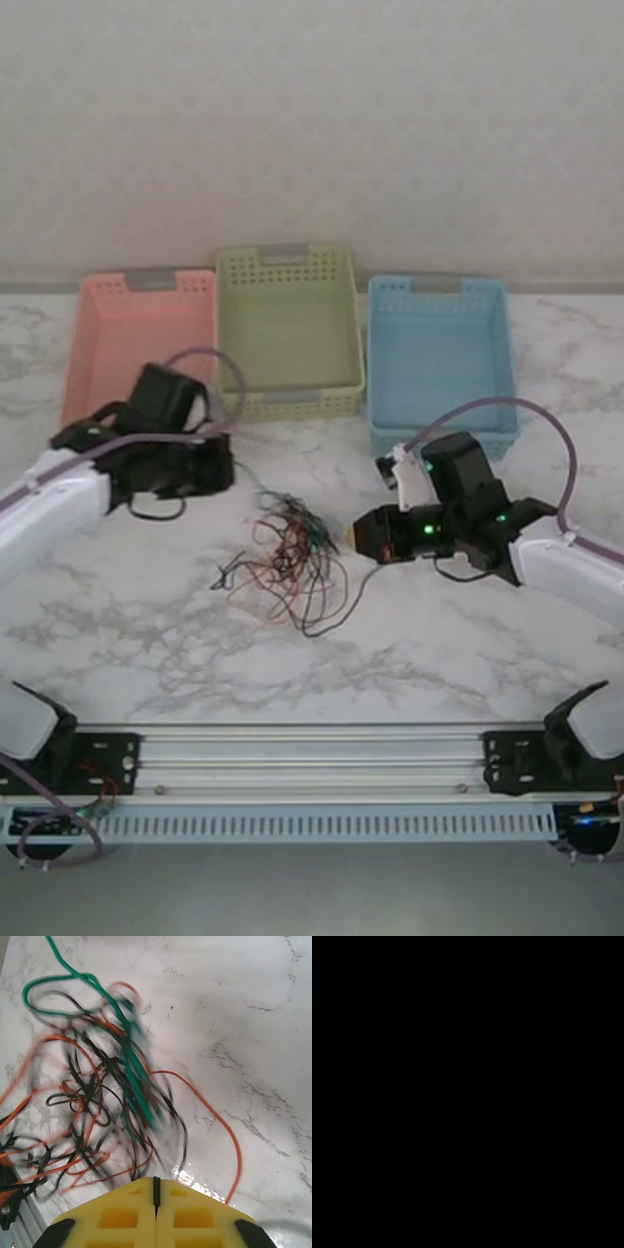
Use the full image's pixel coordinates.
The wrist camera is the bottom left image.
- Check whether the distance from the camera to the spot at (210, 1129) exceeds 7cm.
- yes
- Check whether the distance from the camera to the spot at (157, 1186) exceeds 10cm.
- no
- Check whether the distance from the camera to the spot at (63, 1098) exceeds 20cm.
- yes
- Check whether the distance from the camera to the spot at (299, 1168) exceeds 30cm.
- no
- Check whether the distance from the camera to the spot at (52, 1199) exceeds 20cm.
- yes
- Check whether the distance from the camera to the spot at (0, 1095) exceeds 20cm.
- yes
